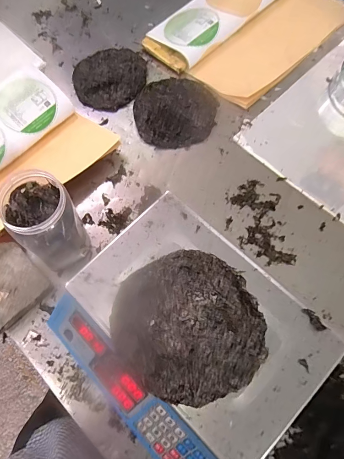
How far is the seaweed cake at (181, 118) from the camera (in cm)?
80.2
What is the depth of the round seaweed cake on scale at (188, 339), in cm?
43.6
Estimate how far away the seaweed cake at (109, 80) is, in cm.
85.7
